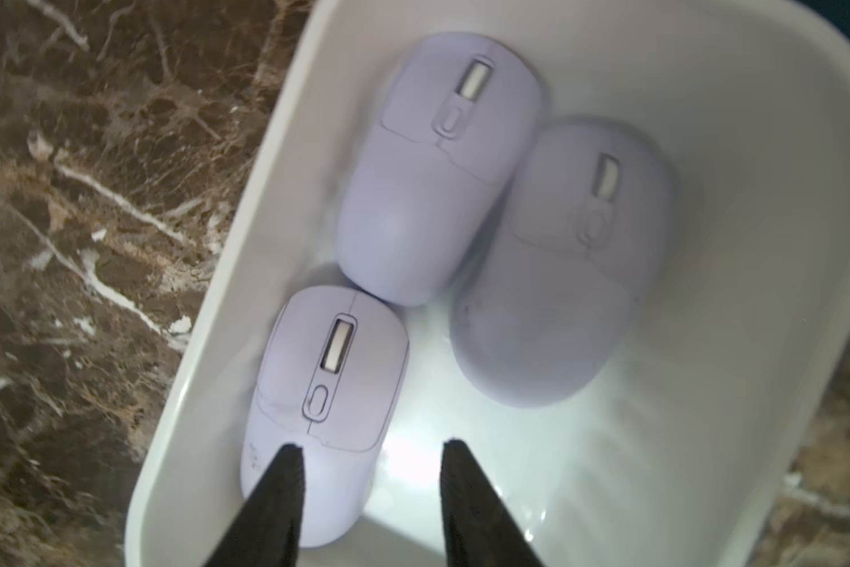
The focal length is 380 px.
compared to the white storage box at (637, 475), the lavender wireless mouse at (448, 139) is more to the left in this shot.
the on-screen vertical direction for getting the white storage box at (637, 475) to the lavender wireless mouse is up
